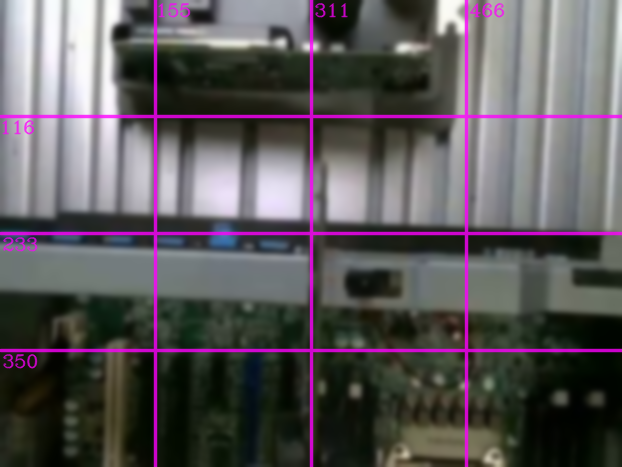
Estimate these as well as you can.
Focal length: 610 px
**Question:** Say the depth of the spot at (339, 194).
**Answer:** approximately 38.1 centimetres

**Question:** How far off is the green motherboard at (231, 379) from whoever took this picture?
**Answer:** approximately 36.0 centimetres

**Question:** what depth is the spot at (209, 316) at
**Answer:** approximately 36.1 centimetres

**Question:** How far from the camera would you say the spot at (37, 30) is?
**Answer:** approximately 37.3 centimetres

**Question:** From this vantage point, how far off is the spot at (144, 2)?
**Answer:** approximately 34.8 centimetres

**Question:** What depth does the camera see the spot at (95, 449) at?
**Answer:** approximately 35.7 centimetres

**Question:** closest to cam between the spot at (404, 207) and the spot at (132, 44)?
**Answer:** the spot at (132, 44)

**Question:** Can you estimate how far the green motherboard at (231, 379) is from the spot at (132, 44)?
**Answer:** approximately 19.7 centimetres

